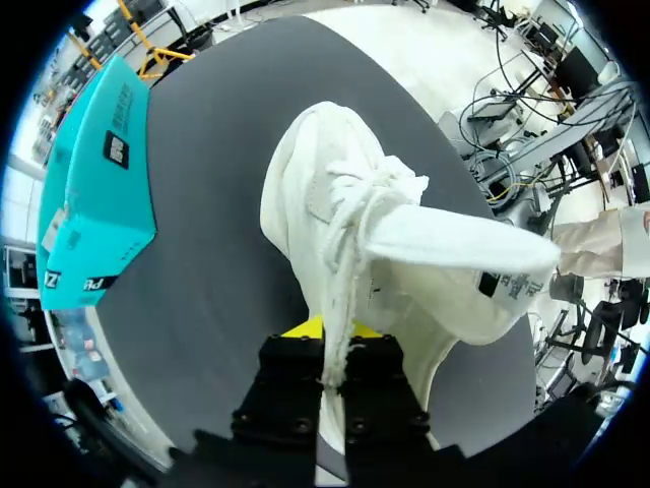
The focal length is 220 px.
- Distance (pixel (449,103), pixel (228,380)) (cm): 165.8
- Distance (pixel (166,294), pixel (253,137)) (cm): 23.8
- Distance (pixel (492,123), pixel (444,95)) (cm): 60.1
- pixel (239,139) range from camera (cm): 24.0
